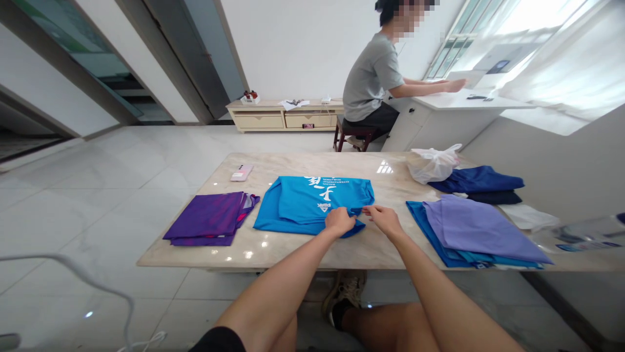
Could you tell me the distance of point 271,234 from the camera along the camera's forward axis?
19.19 inches

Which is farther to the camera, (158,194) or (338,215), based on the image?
(158,194)

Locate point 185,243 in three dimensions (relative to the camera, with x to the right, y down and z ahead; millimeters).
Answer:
(-381, 273, 466)

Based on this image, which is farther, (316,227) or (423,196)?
(423,196)

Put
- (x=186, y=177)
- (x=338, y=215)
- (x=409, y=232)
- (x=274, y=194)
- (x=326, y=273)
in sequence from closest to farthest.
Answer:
(x=338, y=215) < (x=409, y=232) < (x=274, y=194) < (x=326, y=273) < (x=186, y=177)

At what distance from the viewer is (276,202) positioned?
0.580 metres

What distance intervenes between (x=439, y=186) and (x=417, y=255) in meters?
0.491

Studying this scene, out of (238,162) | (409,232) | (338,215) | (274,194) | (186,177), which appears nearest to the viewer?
(338,215)

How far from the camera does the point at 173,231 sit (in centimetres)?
48.3

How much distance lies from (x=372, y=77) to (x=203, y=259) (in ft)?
4.619

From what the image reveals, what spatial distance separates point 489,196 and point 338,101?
1.832 meters

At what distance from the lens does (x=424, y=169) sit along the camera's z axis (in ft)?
2.038

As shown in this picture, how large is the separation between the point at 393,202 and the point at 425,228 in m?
0.141

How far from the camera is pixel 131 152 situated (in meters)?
1.705

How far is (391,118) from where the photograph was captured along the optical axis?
1.172m

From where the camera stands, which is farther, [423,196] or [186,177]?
[186,177]

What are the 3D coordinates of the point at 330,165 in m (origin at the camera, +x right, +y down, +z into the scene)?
(0.108, -0.079, 0.780)

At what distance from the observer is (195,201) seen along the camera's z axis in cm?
59.0

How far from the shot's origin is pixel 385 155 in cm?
91.3

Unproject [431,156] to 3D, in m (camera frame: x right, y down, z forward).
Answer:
(0.476, -0.105, 0.596)

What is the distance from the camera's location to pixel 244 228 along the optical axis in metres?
0.504

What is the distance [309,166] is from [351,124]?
859 millimetres

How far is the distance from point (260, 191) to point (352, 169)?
456mm
